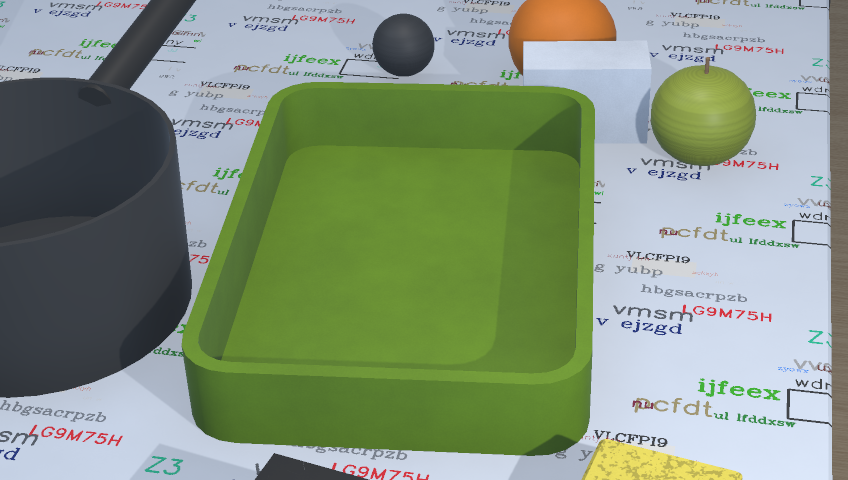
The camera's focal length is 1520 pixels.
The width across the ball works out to 4.1 cm.
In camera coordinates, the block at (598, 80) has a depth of 94.1 cm.
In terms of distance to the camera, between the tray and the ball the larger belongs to the ball.
